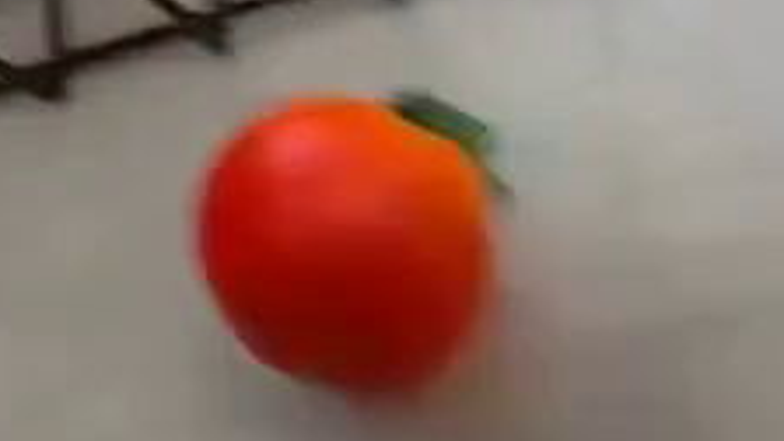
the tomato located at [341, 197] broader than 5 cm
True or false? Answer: False.
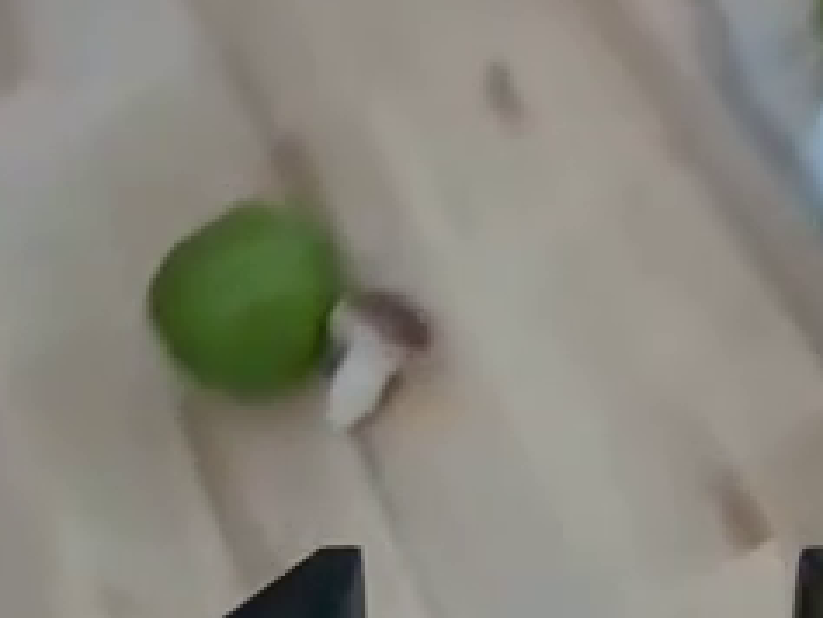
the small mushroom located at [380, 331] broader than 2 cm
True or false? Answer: True.
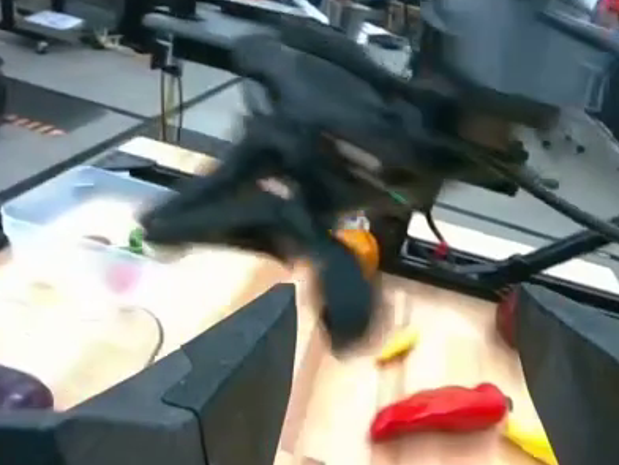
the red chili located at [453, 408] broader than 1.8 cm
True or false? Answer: True.
